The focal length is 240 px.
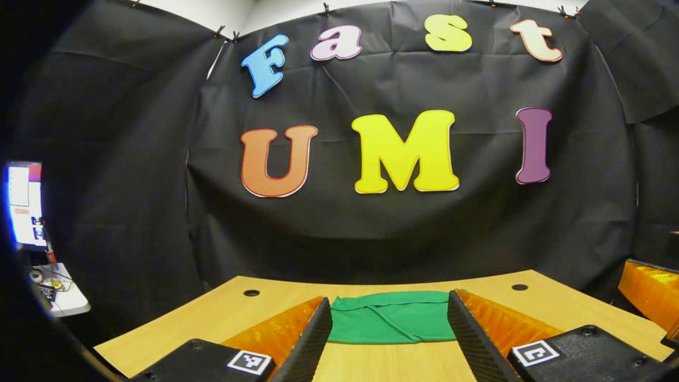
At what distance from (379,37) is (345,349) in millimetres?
1049

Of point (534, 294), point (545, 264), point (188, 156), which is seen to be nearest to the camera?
point (534, 294)

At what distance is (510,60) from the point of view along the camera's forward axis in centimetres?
50.6

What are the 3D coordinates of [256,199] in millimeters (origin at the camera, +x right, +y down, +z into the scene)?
(-282, 31, 752)

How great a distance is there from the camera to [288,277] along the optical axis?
750 mm

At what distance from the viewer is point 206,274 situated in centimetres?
77.5

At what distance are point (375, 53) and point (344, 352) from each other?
0.968 meters

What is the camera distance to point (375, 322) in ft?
1.413

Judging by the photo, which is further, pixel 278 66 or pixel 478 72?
pixel 278 66

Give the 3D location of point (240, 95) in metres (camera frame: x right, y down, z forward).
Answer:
(-0.425, -0.443, 0.823)

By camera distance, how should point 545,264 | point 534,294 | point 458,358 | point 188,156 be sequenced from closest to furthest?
point 458,358 < point 534,294 < point 545,264 < point 188,156

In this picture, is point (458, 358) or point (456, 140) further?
point (456, 140)

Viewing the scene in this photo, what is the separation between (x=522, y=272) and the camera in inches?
21.35

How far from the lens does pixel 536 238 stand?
54.1 centimetres

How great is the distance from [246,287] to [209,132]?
0.648m

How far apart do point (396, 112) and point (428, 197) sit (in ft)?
1.045

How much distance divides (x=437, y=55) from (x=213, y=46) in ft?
3.185

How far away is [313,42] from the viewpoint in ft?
2.476

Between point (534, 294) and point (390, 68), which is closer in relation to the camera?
point (534, 294)

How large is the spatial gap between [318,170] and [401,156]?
0.870 ft

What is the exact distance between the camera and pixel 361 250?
691 millimetres

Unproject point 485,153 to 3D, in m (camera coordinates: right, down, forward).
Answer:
(0.431, -0.132, 0.580)

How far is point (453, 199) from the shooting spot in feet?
2.023
